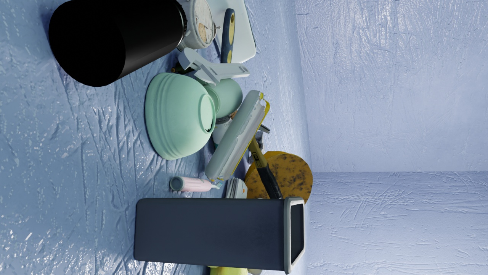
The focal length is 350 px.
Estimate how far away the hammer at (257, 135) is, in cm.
101.4
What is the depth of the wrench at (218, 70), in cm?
71.4
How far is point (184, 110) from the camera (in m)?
0.551
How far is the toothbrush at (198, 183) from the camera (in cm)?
70.0
